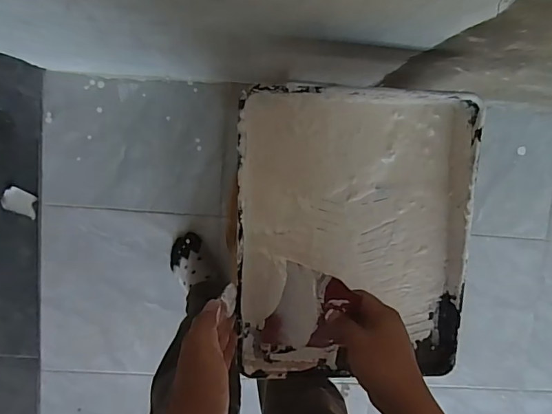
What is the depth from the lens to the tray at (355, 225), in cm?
52.7
